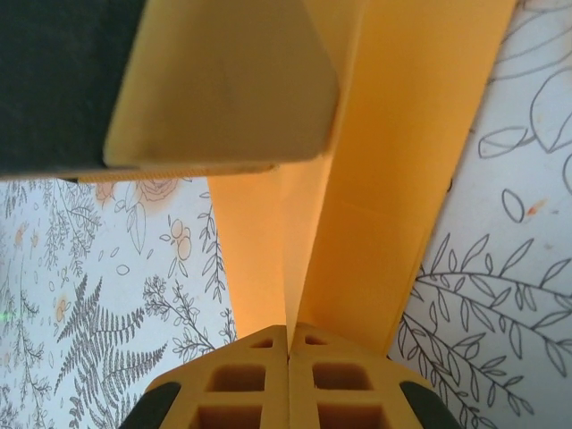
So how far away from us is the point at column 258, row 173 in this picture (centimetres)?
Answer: The camera is 12cm from the point at column 258, row 173.
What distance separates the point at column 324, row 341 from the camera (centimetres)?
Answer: Approximately 8cm.
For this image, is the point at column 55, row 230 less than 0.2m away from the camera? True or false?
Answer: False
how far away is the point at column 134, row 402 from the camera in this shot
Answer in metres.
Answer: Close to 0.15m.
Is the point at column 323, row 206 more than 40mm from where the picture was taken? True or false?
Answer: True
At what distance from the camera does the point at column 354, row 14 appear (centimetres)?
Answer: It's about 8cm away.
